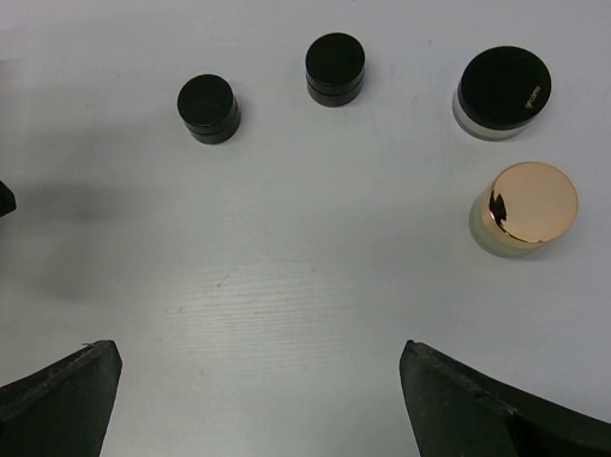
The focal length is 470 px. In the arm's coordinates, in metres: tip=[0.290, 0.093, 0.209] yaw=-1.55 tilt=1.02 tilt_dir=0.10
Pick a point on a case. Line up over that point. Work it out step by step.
Case: pixel (208, 108)
Where the gripper would land: (300, 357)
Error right in the picture ≈ -0.064 m
Error up in the picture ≈ 0.189 m
Picture right, in the arm's axes = (cos(yaw), sin(yaw)) = (cos(-1.55), sin(-1.55)) = (0.021, -1.000)
Picture up, in the arm's axes = (-sin(yaw), cos(yaw)) = (1.000, 0.021)
Move = error right × picture right + error up × picture up = -0.064 × (0.021, -1.000) + 0.189 × (1.000, 0.021) = (0.188, 0.068) m
Target = tip + move = (0.290, 0.093) + (0.188, 0.068) = (0.478, 0.161) m
Length of the move = √(0.188² + 0.068²) = 0.200 m
Lined up before the move (within 0.02 m)? 0.200 ≥ 0.02, so no
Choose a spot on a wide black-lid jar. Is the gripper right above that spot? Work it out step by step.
Wide black-lid jar: pixel (502, 92)
Where the gripper would land: (300, 357)
Error right in the picture ≈ 0.151 m
Error up in the picture ≈ 0.184 m
Picture right, in the arm's axes = (cos(yaw), sin(yaw)) = (cos(-1.55), sin(-1.55)) = (0.021, -1.000)
Picture up, in the arm's axes = (-sin(yaw), cos(yaw)) = (1.000, 0.021)
Move = error right × picture right + error up × picture up = 0.151 × (0.021, -1.000) + 0.184 × (1.000, 0.021) = (0.187, -0.147) m
Target = tip + move = (0.290, 0.093) + (0.187, -0.147) = (0.477, -0.054) m
Length of the move = √(0.187² + (-0.147)²) = 0.238 m
Lined up (within 0.02 m)? 0.238 ≥ 0.02, so no
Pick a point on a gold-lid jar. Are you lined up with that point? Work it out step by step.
Gold-lid jar: pixel (525, 206)
Where the gripper would land: (300, 357)
Error right in the picture ≈ 0.151 m
Error up in the picture ≈ 0.094 m
Picture right, in the arm's axes = (cos(yaw), sin(yaw)) = (cos(-1.55), sin(-1.55)) = (0.021, -1.000)
Picture up, in the arm's axes = (-sin(yaw), cos(yaw)) = (1.000, 0.021)
Move = error right × picture right + error up × picture up = 0.151 × (0.021, -1.000) + 0.094 × (1.000, 0.021) = (0.097, -0.149) m
Target = tip + move = (0.290, 0.093) + (0.097, -0.149) = (0.387, -0.056) m
Length of the move = √(0.097² + (-0.149)²) = 0.178 m
Lined up (within 0.02 m)? 0.178 ≥ 0.02, so no
